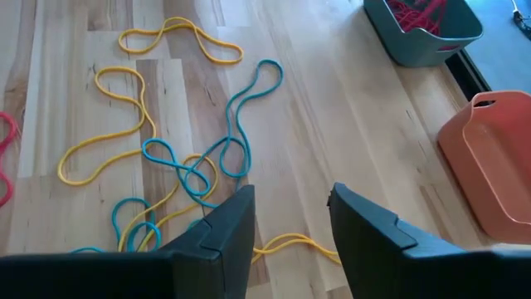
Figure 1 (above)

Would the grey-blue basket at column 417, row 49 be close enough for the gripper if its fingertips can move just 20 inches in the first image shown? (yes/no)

Yes

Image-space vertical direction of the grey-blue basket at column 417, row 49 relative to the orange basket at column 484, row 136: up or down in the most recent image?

up

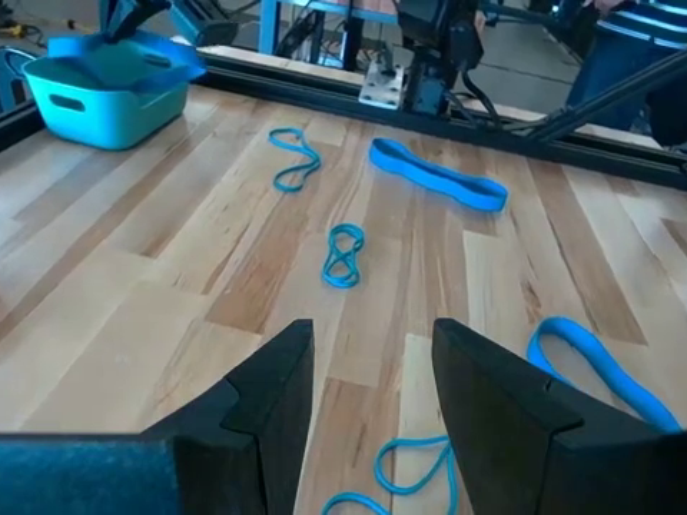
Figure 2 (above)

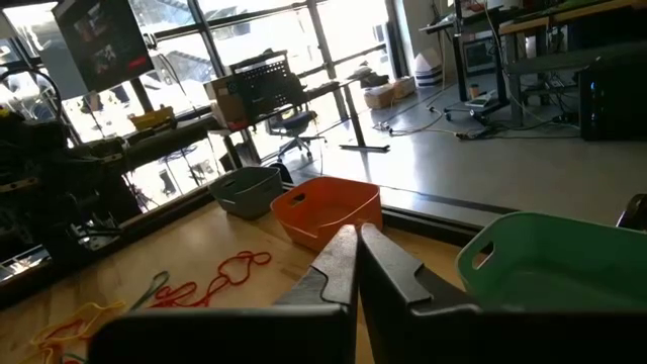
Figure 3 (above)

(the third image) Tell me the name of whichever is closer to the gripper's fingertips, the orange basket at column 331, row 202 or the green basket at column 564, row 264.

green basket

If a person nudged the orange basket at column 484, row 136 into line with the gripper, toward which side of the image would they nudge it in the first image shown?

left

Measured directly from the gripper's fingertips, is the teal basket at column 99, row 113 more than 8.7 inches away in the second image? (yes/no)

Yes

